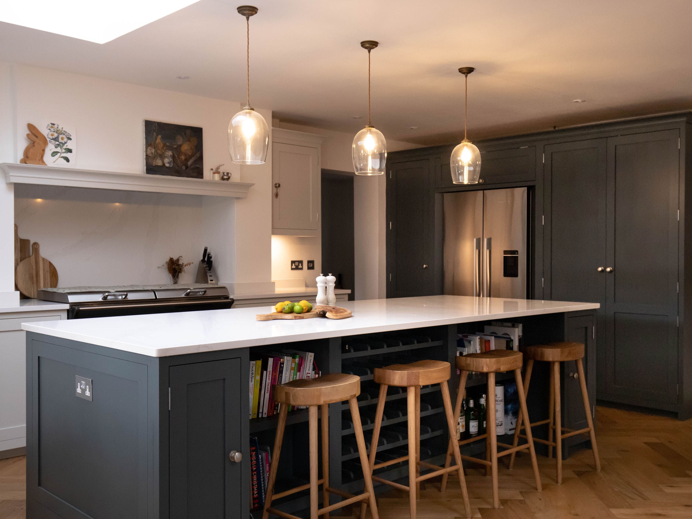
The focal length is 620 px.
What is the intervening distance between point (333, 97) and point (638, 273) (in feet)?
8.84

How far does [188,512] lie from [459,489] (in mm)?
1609

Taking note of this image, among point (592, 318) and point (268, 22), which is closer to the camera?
point (268, 22)

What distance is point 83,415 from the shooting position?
2.31 m

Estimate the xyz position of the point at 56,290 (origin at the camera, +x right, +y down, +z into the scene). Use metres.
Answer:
(-1.84, 0.20, 3.90)

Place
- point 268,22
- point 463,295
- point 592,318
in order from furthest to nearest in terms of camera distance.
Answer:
point 463,295 → point 592,318 → point 268,22

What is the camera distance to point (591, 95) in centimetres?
468

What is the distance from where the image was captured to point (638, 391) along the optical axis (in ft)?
15.6

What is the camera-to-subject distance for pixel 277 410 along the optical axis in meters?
2.64

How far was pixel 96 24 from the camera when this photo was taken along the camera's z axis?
3516 mm

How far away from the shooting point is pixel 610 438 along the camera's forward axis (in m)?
4.07

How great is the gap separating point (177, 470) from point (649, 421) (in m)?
3.79

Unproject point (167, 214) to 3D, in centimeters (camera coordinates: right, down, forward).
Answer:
(-145, -37, 500)

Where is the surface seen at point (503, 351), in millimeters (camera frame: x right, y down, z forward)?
(838, 487, 3285)

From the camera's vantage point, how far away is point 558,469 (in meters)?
3.23

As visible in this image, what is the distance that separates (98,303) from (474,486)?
2.46 m

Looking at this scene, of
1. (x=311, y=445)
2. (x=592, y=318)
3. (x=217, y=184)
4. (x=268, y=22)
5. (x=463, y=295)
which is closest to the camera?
(x=311, y=445)

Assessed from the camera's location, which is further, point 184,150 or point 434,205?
point 434,205

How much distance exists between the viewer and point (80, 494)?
2325 millimetres

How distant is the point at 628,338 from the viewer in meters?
4.78

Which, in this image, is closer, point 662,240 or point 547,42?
point 547,42

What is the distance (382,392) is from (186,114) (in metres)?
2.87

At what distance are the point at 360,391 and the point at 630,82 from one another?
3.08m
